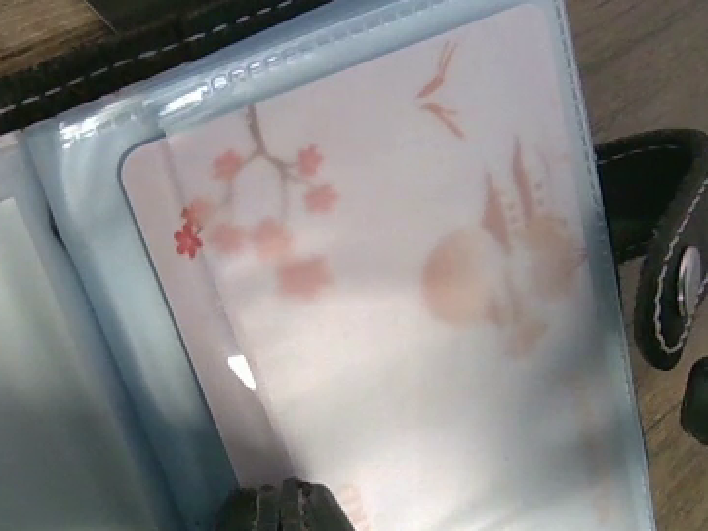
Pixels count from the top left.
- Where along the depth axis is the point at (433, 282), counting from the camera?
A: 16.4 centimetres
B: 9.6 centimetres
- B
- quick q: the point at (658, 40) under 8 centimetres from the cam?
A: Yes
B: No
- B
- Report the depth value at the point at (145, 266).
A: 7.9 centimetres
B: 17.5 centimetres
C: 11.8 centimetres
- A
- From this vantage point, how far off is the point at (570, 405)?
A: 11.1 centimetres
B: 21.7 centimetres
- A
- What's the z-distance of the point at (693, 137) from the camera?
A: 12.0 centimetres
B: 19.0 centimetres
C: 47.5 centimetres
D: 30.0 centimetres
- A
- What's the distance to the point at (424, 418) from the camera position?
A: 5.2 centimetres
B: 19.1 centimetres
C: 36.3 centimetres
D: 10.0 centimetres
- D
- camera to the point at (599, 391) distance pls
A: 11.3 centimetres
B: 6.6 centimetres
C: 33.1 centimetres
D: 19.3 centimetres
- A
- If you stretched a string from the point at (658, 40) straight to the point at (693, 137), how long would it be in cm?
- 2.8 centimetres
